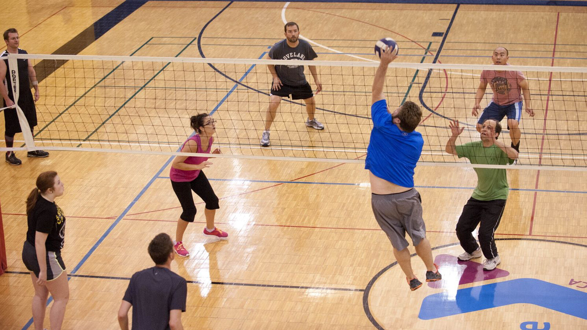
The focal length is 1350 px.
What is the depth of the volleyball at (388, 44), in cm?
1110.2
